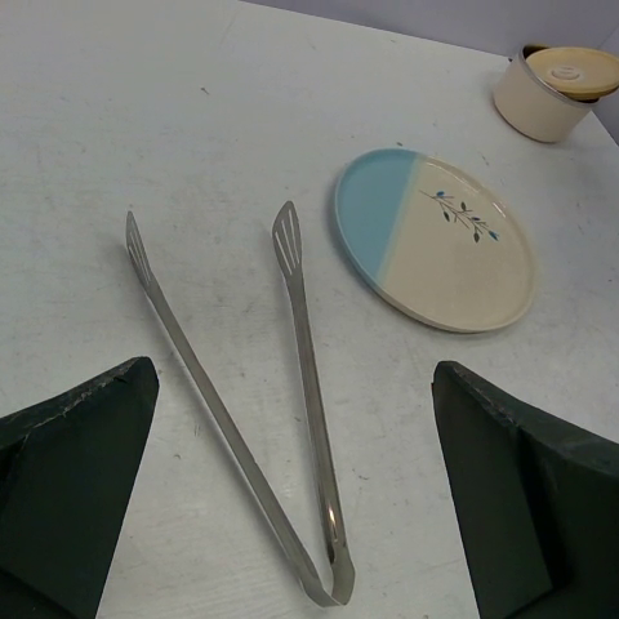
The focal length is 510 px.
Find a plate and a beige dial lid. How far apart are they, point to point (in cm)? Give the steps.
Plate: at (432, 239), depth ≈ 46.5 cm
Beige dial lid: at (579, 71), depth ≈ 61.0 cm
Gap in the image plane ≈ 31.3 cm
Depth gap = 61.0 − 46.5 = 14.5 cm
Total distance = √(gap in the image plane² + depth gap²) = √(31.3² + 14.5²) = 34.5 cm
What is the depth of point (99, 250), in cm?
35.3
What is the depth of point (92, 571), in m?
0.109
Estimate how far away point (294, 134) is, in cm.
48.8
